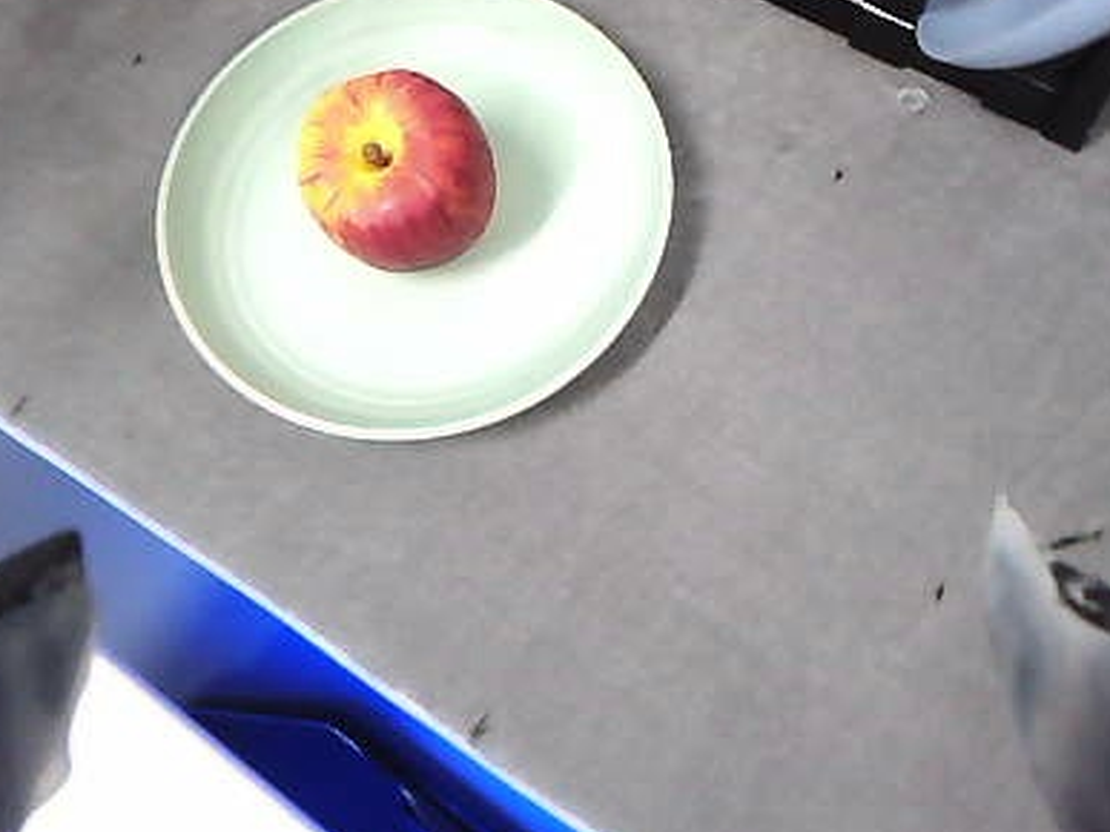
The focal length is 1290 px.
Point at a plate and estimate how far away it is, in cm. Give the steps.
Location: (354, 351)
Edges: (159, 231), (673, 184)
Apparent size = sqrt((673 - 159)^2 + (231 - 184)^2) = 516 px
True size ≈ 19.7 cm
Depth = focal length * true size / apparent size = 1290 * 19.7 / 516 = 49.2 cm
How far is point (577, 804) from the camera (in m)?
0.426
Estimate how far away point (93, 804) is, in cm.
46.6
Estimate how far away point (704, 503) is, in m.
0.460
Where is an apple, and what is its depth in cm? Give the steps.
Location: (400, 179)
Edges: (397, 70), (397, 271)
Apparent size = 271 - 70 = 201 px
True size ≈ 7.1 cm
Depth = focal length * true size / apparent size = 1290 * 7.1 / 201 = 45.6 cm
